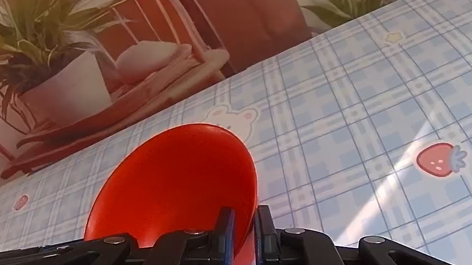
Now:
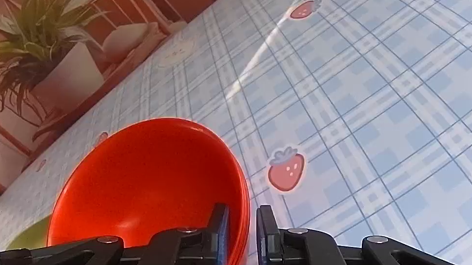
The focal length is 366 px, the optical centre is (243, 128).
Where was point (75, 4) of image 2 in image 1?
[89, 3]
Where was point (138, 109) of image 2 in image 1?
hidden
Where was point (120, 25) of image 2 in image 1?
[143, 40]
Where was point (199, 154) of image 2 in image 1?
moved
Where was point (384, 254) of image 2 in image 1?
on the gripper
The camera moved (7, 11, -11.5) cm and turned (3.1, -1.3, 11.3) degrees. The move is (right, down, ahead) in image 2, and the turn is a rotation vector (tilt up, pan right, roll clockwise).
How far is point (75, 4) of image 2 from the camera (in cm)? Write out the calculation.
In image 1: (89, 3)
Lens distortion: too large to triangulate
Depth ~ 52.1 cm
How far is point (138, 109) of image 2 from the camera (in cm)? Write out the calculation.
In image 1: hidden, so can't triangulate
Depth ~ 39.4 cm
